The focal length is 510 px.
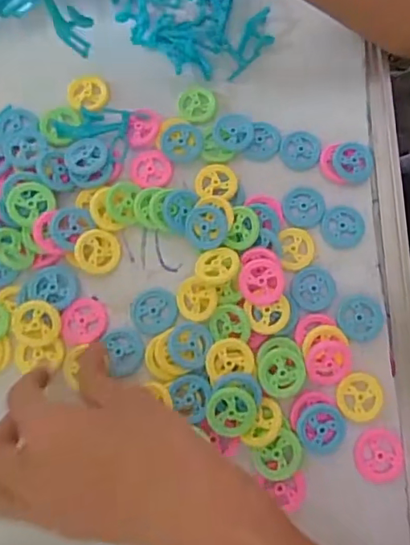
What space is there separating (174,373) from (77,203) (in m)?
0.136

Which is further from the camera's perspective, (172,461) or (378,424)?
(378,424)

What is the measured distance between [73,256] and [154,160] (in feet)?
0.293

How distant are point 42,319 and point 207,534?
173mm

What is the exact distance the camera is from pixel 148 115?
1.223 ft

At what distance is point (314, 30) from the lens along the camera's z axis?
39.0 cm

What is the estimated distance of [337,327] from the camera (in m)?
0.323

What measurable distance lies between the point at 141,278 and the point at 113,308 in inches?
1.05

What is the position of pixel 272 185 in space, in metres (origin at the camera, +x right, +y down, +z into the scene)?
(0.049, -0.063, 0.355)

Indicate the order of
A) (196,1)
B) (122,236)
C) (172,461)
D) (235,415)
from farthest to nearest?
1. (196,1)
2. (122,236)
3. (235,415)
4. (172,461)

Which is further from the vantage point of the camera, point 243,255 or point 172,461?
point 243,255

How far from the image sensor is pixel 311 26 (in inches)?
15.30

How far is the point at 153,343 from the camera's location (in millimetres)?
340

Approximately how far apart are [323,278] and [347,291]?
1.9cm

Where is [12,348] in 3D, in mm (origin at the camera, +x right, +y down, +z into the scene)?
(-119, 47, 346)

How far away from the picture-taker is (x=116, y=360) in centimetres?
34.0

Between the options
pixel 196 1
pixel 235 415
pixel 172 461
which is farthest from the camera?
pixel 196 1

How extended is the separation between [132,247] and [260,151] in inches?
4.50

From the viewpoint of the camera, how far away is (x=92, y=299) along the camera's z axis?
1.160 ft

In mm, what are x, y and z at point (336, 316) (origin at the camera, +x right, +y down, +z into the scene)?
(88, 29, 332)

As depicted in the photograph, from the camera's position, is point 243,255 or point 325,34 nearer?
point 243,255

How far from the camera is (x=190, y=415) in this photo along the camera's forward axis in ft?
1.064

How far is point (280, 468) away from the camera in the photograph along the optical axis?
1.029 ft
